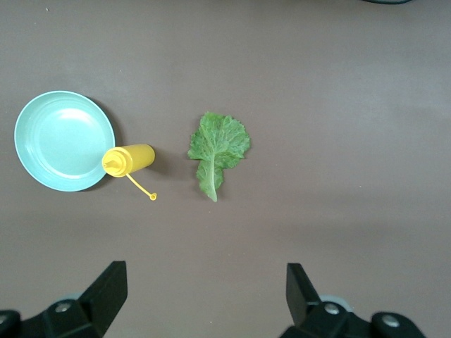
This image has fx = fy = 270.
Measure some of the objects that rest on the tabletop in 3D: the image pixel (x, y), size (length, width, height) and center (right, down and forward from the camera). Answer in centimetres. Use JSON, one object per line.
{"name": "yellow squeeze bottle", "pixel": [118, 162], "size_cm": [10.1, 4.4, 15.8], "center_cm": [-15.1, 0.7, 48.7]}
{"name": "green lettuce leaf", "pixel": [220, 142], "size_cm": [15.1, 10.7, 3.5], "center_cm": [-2.3, -3.4, 54.2]}

